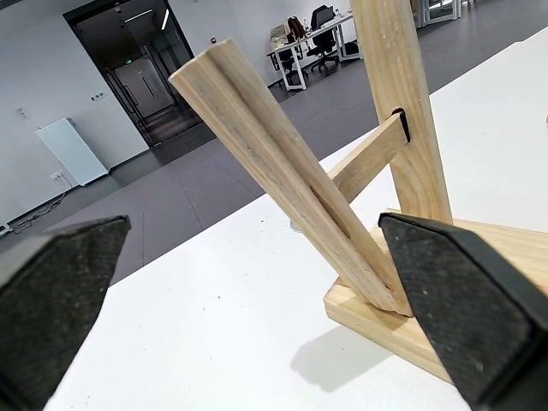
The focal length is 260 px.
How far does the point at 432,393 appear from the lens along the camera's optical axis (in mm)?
174

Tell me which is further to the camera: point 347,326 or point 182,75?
point 347,326

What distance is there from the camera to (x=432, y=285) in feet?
0.23

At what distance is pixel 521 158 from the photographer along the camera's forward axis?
327 mm

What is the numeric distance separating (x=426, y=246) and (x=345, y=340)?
186mm

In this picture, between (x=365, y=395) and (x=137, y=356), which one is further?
(x=137, y=356)

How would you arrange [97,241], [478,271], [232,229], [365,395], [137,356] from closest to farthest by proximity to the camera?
[478,271] → [97,241] → [365,395] → [137,356] → [232,229]

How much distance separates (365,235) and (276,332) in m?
0.15

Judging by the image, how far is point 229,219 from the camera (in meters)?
0.51

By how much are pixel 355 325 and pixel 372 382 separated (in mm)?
43

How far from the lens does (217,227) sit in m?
0.50

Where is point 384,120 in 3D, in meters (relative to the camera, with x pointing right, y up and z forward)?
(0.081, 0.067, 0.184)

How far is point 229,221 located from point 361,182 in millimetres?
366

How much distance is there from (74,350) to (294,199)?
0.342 feet

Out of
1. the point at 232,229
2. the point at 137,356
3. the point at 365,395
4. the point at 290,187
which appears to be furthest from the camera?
the point at 232,229

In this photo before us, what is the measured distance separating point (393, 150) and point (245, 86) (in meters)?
0.12

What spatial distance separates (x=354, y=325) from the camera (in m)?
0.23

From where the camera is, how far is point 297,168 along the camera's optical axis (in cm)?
13.0

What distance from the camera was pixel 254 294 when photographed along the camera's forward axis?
1.044 ft

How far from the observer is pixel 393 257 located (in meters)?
0.09

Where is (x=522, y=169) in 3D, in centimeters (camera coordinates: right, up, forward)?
(30.5, 5.6, 31.1)

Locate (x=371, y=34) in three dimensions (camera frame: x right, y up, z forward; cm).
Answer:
(6.2, 11.1, 15.9)

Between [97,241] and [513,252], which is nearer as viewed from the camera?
[97,241]
